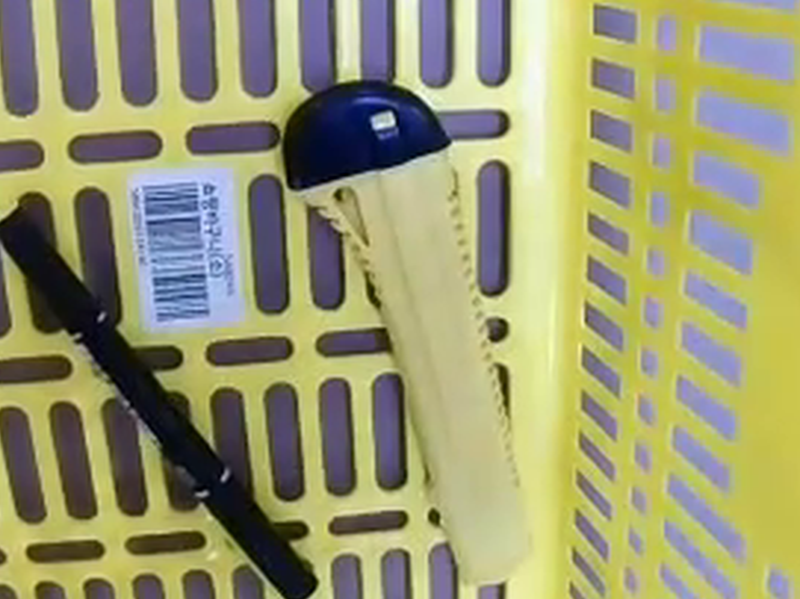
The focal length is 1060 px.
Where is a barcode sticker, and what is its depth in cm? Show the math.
Location: (190, 269)
Opposite edges: (138, 254), (238, 244)
Apparent size = √((238 - 138)² + (254 - 244)²) = 100 px
Physical size ≈ 2.4 cm
Depth = focal length × physical size / apparent size = 1060 × 2.4 / 100 = 25.4 cm
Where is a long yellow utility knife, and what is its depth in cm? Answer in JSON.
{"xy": [367, 151], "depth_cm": 23.2}
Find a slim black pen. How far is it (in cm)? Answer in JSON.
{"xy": [228, 503], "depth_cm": 26.7}
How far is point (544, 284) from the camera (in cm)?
27.4
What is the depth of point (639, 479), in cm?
25.3
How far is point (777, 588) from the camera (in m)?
0.200
